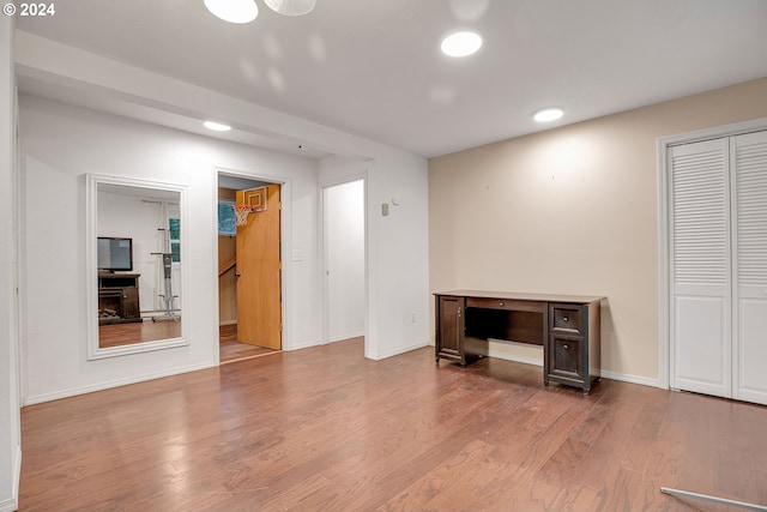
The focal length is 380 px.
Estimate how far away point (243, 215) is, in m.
5.14
